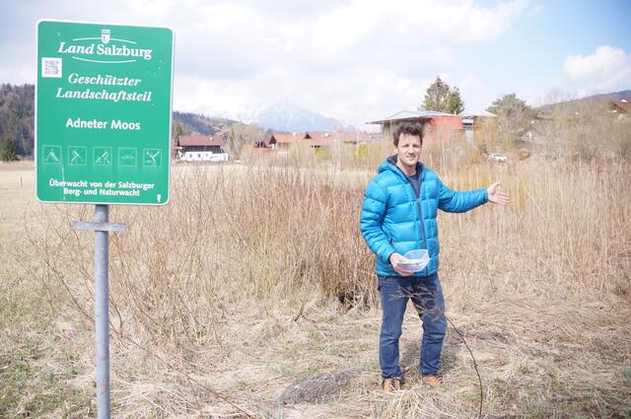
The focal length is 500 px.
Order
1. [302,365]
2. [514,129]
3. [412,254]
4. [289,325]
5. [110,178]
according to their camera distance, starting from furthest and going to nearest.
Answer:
[514,129]
[289,325]
[302,365]
[412,254]
[110,178]

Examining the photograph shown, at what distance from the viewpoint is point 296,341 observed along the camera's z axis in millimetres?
4047

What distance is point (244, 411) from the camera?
108 inches

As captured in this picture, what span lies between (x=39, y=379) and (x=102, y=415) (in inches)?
63.6

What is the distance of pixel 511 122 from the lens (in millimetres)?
10961

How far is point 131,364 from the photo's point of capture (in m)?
3.52

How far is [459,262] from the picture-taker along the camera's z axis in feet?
19.4

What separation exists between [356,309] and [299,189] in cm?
127

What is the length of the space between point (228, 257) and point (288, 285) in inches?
23.9

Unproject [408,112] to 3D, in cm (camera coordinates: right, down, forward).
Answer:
(224, -233, 1207)

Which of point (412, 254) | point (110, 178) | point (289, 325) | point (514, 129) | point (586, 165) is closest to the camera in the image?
point (110, 178)

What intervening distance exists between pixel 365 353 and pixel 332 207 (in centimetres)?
152

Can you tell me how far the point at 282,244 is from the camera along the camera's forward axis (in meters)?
4.67

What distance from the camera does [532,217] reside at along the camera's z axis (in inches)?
249

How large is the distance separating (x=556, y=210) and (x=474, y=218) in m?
1.09

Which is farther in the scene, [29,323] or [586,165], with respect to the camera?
[586,165]

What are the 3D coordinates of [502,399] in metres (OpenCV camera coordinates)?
(1.15, 1.17, 3.07)

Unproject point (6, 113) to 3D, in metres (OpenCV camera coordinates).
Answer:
(-43.25, -13.38, 70.12)

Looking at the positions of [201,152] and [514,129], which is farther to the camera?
[514,129]

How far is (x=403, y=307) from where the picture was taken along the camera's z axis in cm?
304

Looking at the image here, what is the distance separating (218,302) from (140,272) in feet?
2.71

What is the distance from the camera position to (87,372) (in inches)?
137

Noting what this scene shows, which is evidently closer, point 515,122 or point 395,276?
point 395,276
